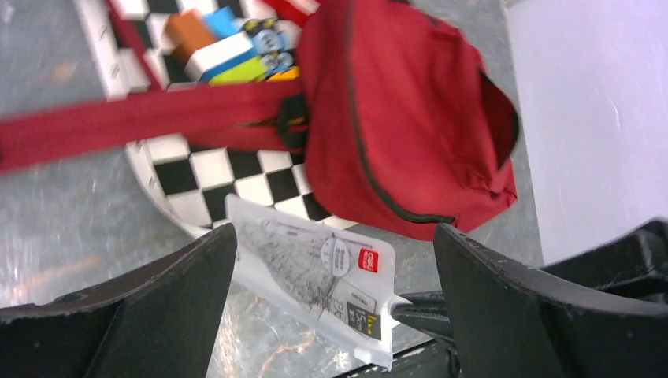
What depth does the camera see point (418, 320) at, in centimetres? approximately 18.3 centimetres
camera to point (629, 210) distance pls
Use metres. approximately 0.661 metres
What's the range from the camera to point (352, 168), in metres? approximately 0.331 metres
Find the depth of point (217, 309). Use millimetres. approximately 125 millimetres
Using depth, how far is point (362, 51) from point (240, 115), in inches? approximately 5.5 inches
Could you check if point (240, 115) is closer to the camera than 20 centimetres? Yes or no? no
